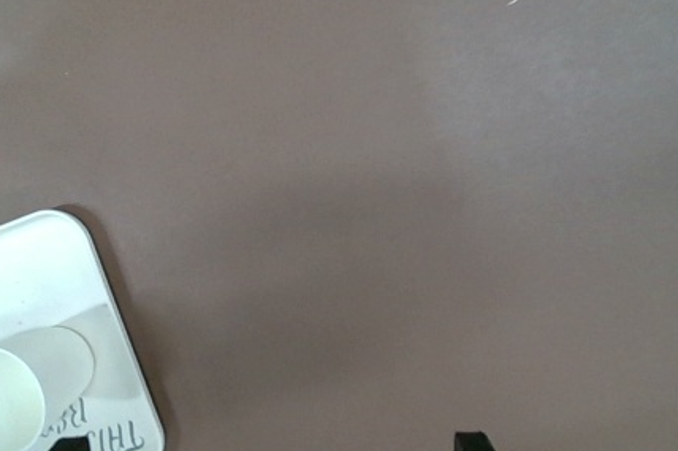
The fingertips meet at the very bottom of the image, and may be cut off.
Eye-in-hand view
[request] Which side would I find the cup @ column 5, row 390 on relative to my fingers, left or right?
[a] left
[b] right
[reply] [a] left
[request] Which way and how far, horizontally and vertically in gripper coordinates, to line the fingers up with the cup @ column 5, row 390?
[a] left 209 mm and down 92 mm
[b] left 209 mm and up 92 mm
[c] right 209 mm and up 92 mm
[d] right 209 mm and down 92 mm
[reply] [a] left 209 mm and down 92 mm
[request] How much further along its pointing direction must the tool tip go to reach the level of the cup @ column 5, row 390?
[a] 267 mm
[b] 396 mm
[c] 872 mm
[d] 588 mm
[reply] [a] 267 mm
